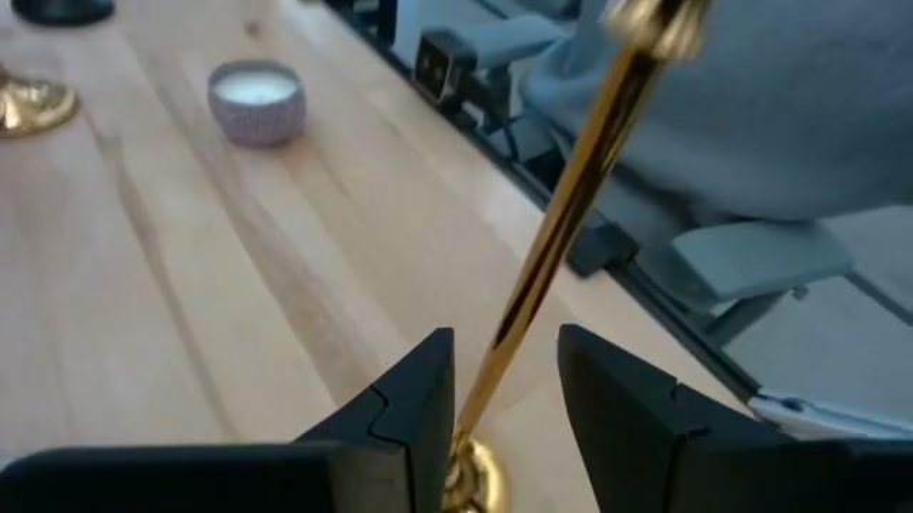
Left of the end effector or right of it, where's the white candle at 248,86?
left
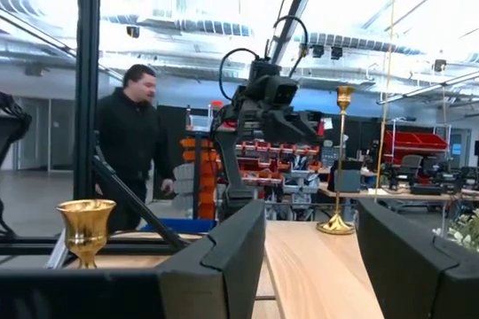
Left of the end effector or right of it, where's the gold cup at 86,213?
left
